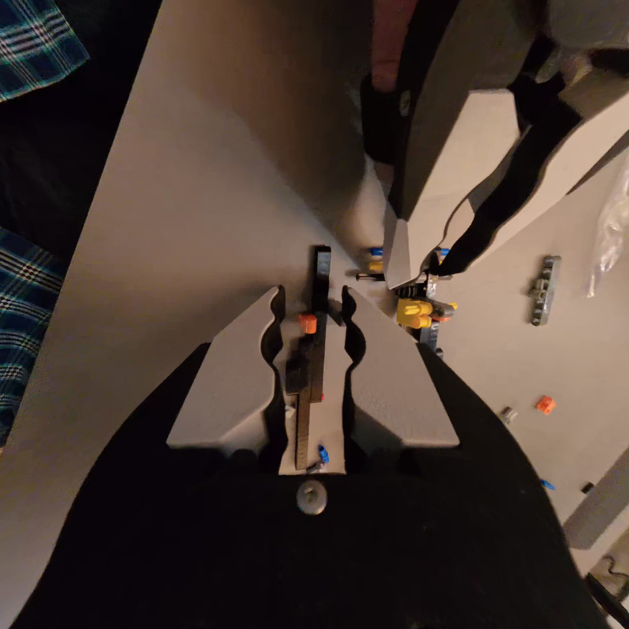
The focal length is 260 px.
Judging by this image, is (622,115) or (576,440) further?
(576,440)

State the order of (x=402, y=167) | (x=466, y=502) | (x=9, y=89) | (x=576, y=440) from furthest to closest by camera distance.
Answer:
(x=576, y=440) > (x=9, y=89) > (x=402, y=167) > (x=466, y=502)

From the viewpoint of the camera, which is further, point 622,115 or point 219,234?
point 219,234

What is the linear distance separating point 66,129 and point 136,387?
0.156 m

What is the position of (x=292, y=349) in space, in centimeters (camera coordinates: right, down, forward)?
(-1.4, 2.3, 16.9)

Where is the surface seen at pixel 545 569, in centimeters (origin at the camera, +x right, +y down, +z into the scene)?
(3.9, 4.3, 4.4)

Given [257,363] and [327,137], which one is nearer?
[257,363]

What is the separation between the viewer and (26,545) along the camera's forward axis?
0.162m

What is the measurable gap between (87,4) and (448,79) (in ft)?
0.674

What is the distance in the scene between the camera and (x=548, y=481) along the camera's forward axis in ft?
0.995

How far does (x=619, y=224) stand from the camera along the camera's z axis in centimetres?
20.6

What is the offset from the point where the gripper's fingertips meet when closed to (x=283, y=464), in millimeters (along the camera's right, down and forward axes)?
(-23, 126, 43)

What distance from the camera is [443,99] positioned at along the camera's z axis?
0.220ft

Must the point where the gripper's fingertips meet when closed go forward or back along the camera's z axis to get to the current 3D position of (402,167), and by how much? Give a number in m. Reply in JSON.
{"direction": "back", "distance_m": 0.069}

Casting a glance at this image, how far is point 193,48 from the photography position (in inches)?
4.44

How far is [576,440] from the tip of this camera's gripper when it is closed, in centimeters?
35.5

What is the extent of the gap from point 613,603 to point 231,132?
7.422ft

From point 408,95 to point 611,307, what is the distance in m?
0.296

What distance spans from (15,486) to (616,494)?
0.640 m

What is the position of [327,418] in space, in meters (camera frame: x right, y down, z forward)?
(0.009, 0.076, 0.193)

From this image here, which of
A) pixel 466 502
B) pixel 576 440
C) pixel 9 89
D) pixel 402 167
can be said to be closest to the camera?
pixel 466 502

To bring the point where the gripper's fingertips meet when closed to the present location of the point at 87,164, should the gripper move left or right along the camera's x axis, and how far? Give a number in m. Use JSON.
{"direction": "left", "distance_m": 0.136}

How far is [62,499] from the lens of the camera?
15.9 centimetres

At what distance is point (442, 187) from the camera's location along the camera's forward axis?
91 mm

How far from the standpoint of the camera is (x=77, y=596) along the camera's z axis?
38 mm

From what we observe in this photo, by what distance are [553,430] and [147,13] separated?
466 millimetres

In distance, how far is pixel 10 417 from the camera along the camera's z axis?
0.538 ft
